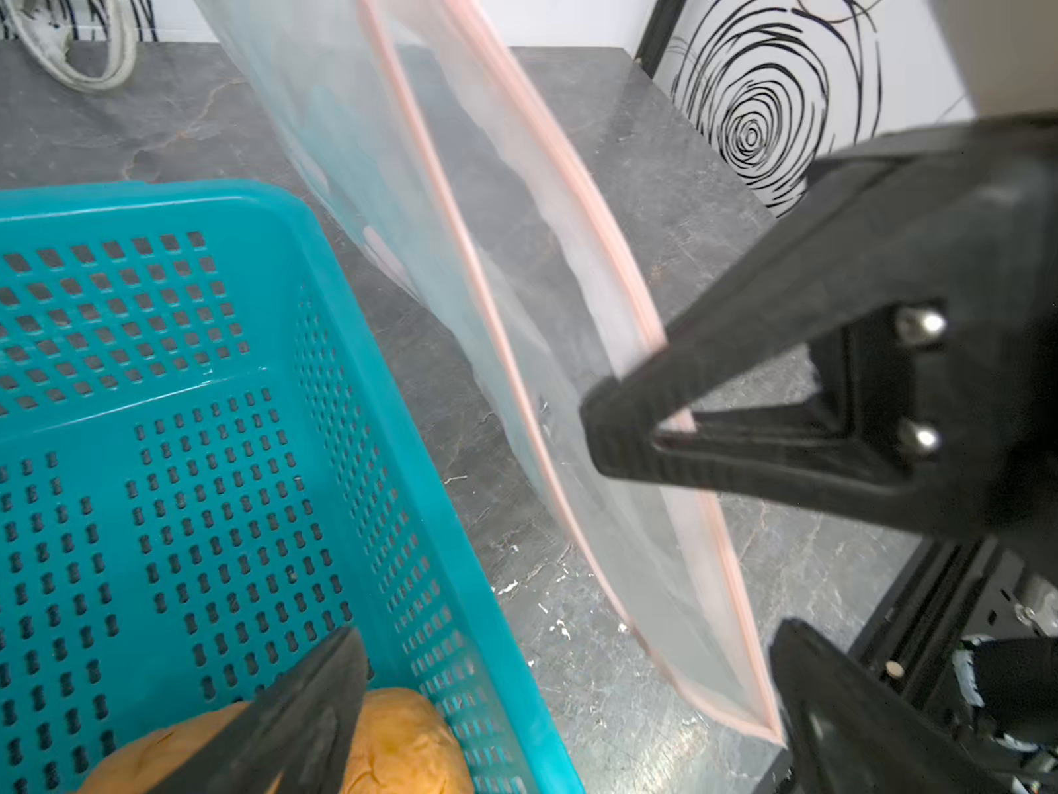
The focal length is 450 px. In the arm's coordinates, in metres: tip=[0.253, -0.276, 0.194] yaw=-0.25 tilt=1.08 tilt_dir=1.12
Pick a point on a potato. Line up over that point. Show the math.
Potato: pixel (406, 742)
Spot straight below the gripper: (481, 674)
Gap right in the picture ~ -0.020 m
Gap up in the picture ~ -0.020 m
Picture right, in the arm's axes = (cos(yaw), sin(yaw)) = (cos(-0.25), sin(-0.25)) = (0.969, -0.247)
Picture up, in the arm's axes = (-sin(yaw), cos(yaw)) = (0.247, 0.969)
Move = gap right * picture right + gap up * picture up = -0.020 * (0.969, -0.247) + (-0.020) * (0.247, 0.969) = (-0.024, -0.014) m
Target = tip + move = (0.253, -0.276) + (-0.024, -0.014) = (0.229, -0.290) m
Distance to move = sqrt((-0.024)**2 + (-0.014)**2) = 0.028 m
Already lined up (within 0.02 m)? 0.028 >= 0.02, so no
